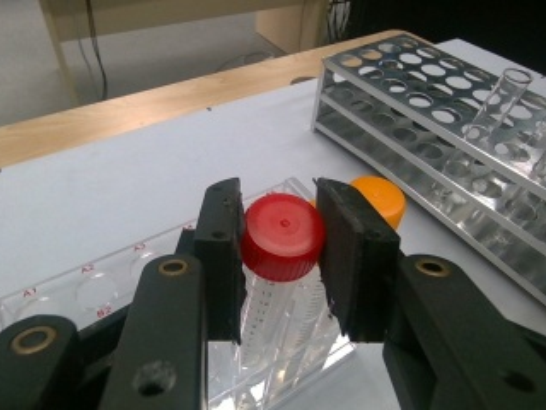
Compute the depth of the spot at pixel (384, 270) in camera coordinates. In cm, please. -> The spot at pixel (384, 270) sits about 8 cm away.
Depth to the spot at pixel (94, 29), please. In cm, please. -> 126 cm, roughly.
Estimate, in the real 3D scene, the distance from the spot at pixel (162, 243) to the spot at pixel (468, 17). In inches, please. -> About 49 in apart.
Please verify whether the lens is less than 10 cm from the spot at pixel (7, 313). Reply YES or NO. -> NO
